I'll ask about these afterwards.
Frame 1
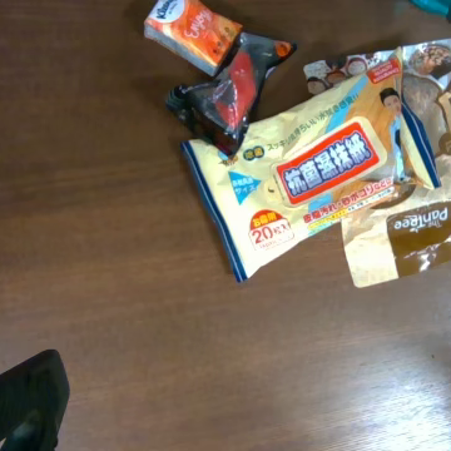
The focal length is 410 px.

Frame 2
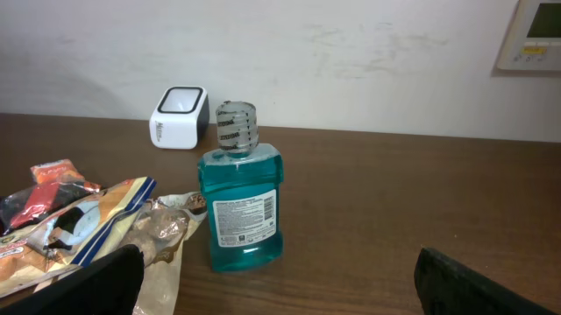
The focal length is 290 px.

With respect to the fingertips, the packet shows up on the left side of the frame.
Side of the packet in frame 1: right.
